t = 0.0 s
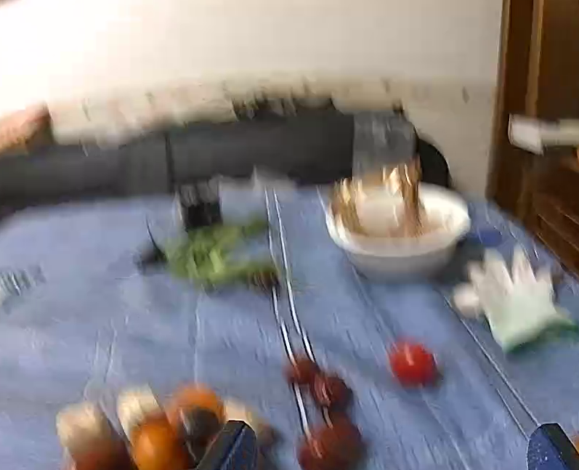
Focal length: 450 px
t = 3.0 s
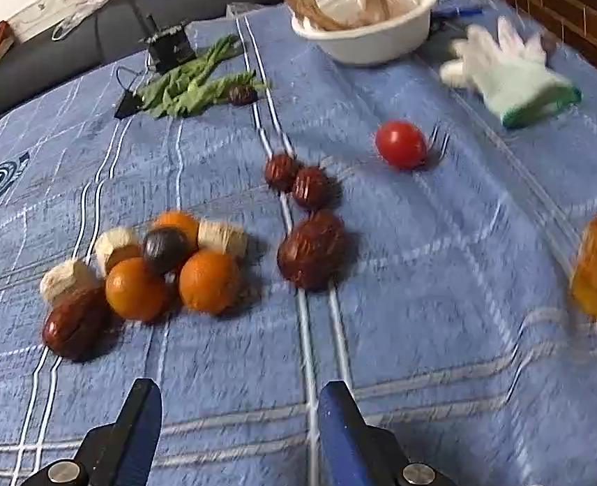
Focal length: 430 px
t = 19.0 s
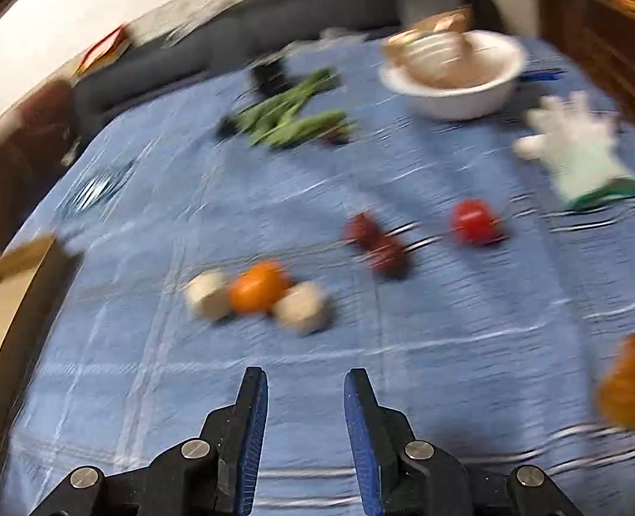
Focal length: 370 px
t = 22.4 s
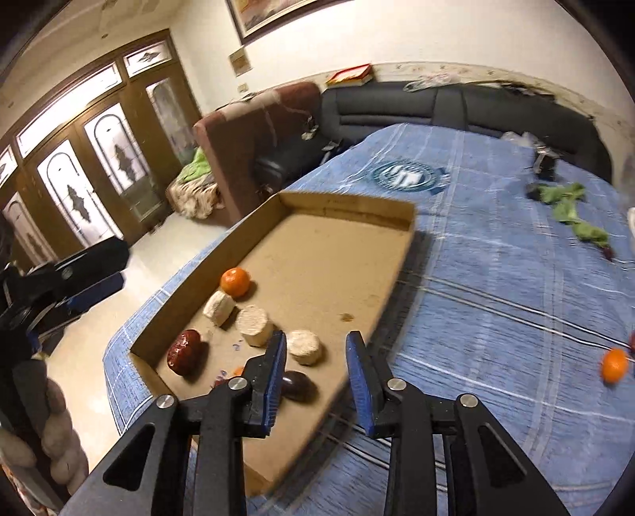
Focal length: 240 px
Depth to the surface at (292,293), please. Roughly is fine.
The camera is 25 cm from the surface at (292,293).

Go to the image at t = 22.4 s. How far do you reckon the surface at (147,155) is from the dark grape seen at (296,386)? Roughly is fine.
343 cm

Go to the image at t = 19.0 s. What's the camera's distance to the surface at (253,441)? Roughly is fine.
Its depth is about 8 cm.

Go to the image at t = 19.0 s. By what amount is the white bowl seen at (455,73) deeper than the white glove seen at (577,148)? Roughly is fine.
Roughly 8 cm.

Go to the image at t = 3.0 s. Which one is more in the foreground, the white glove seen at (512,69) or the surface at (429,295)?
The surface at (429,295) sits closer.

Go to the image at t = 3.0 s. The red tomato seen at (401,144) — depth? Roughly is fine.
24 cm or so.

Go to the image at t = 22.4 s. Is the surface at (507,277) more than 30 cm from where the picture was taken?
no

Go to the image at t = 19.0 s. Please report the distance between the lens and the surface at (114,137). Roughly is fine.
I'd estimate 63 cm.

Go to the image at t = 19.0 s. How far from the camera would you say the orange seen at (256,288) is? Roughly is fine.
Looks like 22 cm.

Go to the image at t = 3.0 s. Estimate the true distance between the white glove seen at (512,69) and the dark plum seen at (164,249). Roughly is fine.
Best guess: 27 cm.

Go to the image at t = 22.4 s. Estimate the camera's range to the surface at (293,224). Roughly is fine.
Looks like 34 cm.

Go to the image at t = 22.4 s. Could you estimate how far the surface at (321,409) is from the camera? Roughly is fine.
16 cm, roughly.

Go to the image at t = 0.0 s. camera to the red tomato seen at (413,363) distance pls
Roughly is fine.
Approximately 28 cm.

